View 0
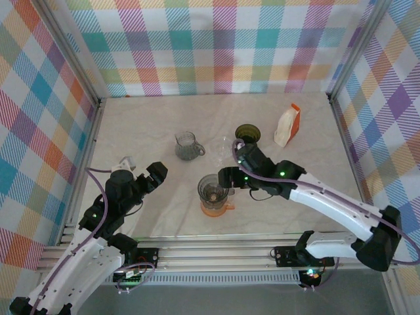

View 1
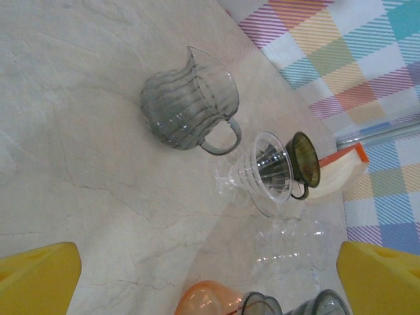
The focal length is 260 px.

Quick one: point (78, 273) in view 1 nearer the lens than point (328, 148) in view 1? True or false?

true

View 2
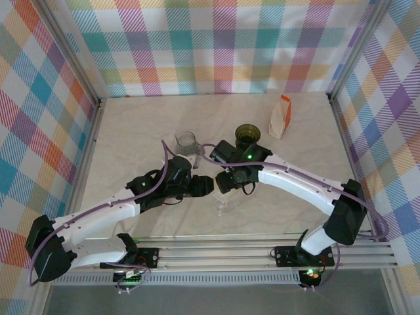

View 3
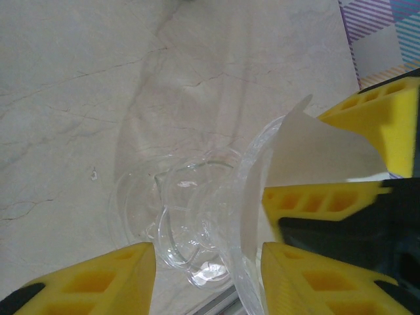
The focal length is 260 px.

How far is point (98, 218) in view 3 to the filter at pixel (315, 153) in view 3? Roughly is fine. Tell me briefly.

~18 centimetres

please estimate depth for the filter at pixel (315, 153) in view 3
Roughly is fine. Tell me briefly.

Close to 14 centimetres.

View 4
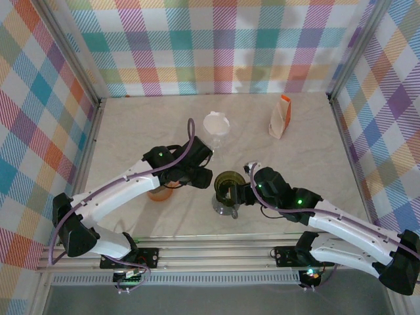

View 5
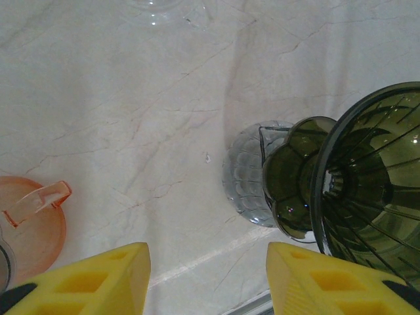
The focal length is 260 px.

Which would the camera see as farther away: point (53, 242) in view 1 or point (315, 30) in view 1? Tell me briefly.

Farther: point (315, 30) in view 1

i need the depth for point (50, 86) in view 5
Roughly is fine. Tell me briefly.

About 26 centimetres.

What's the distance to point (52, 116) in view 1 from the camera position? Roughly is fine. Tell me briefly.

I'd say 25 centimetres.

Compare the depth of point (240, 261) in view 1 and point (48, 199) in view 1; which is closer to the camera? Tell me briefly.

Should be point (48, 199) in view 1.

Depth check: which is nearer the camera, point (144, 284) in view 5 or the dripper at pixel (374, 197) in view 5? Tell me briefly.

Point (144, 284) in view 5 sits closer.

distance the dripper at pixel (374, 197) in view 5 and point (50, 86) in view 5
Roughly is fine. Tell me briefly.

roughly 30 centimetres

